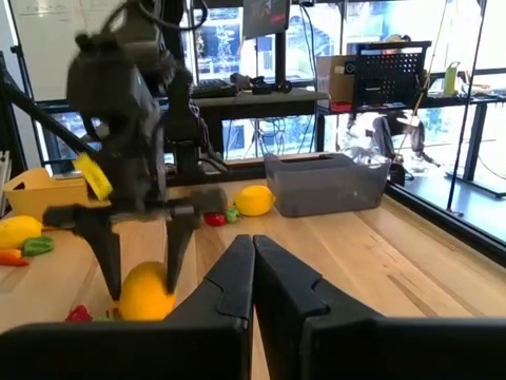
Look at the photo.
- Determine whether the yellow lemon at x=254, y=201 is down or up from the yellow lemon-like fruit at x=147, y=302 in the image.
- up
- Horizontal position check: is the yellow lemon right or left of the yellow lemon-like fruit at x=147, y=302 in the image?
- right
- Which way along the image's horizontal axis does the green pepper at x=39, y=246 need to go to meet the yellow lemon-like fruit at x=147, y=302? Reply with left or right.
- right
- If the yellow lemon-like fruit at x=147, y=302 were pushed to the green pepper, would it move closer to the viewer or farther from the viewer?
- farther
